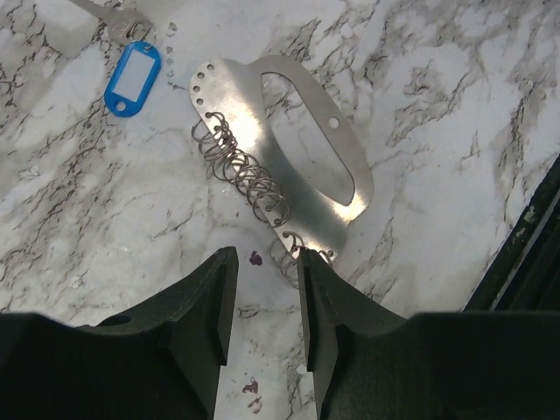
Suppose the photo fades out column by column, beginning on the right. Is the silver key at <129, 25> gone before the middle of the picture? no
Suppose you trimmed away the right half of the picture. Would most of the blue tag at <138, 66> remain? yes
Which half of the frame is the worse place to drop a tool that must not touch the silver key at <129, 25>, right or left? left
